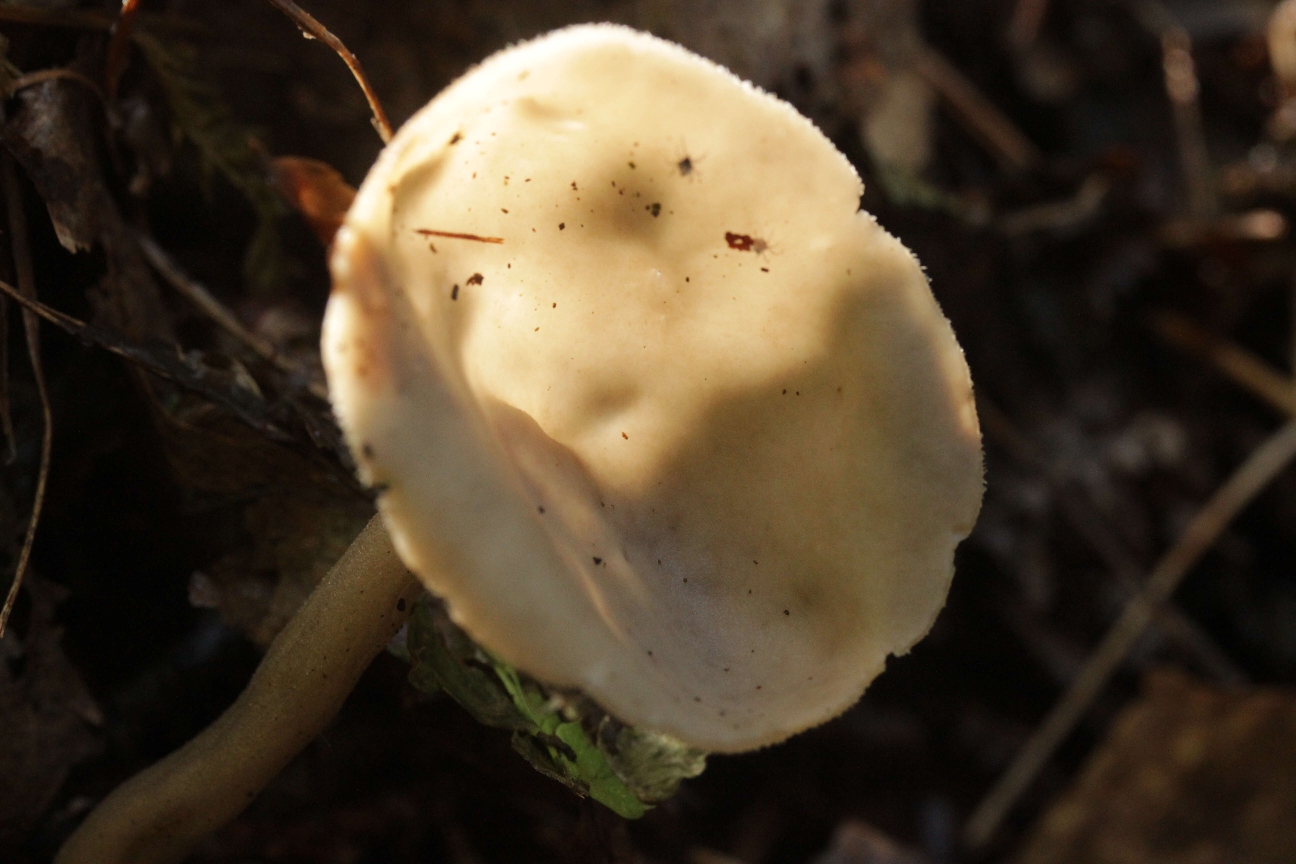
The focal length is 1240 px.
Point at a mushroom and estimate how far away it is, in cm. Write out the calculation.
Position in the image: (649, 387)
Edges: (452, 87), (857, 698)
Apparent size = sqrt((857 - 452)**2 + (698 - 87)**2) = 733 px
Physical size ~ 3.0 cm
Distance from the camera = focal length * physical size / apparent size = 1240 * 3.0 / 733 = 5.1 cm
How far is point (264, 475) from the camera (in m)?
0.063
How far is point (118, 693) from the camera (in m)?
0.062
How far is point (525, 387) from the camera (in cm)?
5.2
